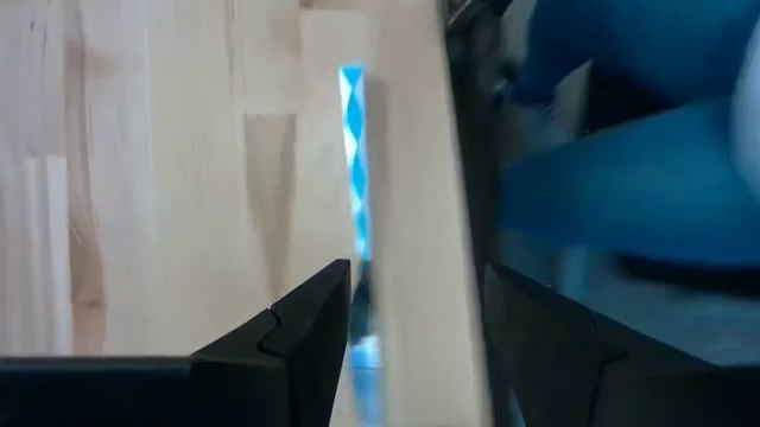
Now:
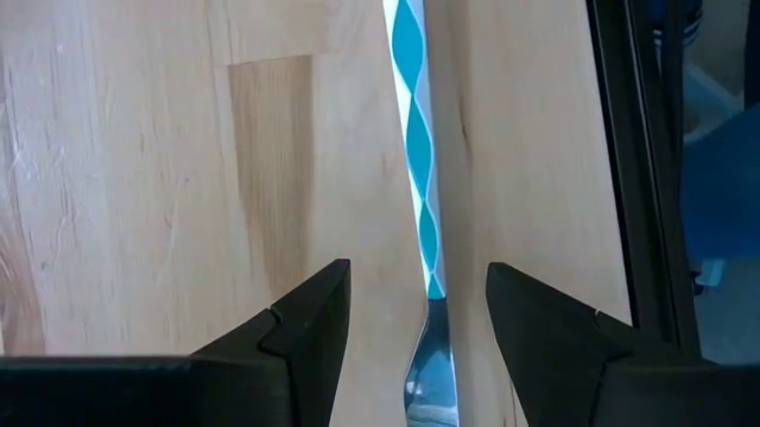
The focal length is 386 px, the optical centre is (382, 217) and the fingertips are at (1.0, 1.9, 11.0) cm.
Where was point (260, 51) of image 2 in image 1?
[266, 107]
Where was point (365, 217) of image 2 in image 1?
[324, 214]
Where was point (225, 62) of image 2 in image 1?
[242, 110]
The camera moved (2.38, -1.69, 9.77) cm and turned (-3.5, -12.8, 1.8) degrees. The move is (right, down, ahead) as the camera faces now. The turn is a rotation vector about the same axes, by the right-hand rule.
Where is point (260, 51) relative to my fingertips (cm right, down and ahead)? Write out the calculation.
Same point in image 1: (266, 107)
Lens distortion: small
With the camera's turn undone = (266, 107) rotated by (3.5, 12.8, -1.8) degrees = (351, 88)
Disparity in x = 351 - 260 = 91 px
Pixels from centre = 351 - 382 = -31 px
Depth = (focal length × move right - pixels from centre × move ahead) / disparity = (386 × 2.38 - (-31) × 9.77) / 91 = (918.68 - (-302.87)) / 91 = 1221.55 / 91 = 13.4 cm
Right of the camera = (x - centre x) × depth / focal length = (260 - 382) × 13.4 / 386 = -4.2 cm
Down from the camera = (y - centre y) × depth / focal length = (51 - 217) × 13.4 / 386 = -5.8 cm
From the fingertips = (right, down, depth) - fingertips = (-4.2, -5.8, 13.4) - (1.0, 1.9, 11.0) = (-5.2, -7.7, 2.4) cm
Between the fingers? no
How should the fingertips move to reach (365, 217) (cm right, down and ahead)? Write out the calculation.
Same point in image 1: (324, 214)
Lens distortion: small
With the camera's turn undone = (324, 214) rotated by (3.5, 12.8, -1.8) degrees = (410, 191)
Disparity in x = 410 - 365 = 45 px
Pixels from centre = 410 - 382 = 28 px
Depth = (focal length × move right - pixels from centre × move ahead) / disparity = (386 × 2.38 - 28 × 9.77) / 45 = (918.68 - 273.56) / 45 = 645.12 / 45 = 14.3 cm
Right of the camera = (x - centre x) × depth / focal length = (365 - 382) × 14.3 / 386 = -0.6 cm
Down from the camera = (y - centre y) × depth / focal length = (217 - 217) × 14.3 / 386 = 0.0 cm
From the fingertips = (right, down, depth) - fingertips = (-0.6, 0.0, 14.3) - (1.0, 1.9, 11.0) = (-1.6, -1.9, 3.3) cm
Between the fingers? no
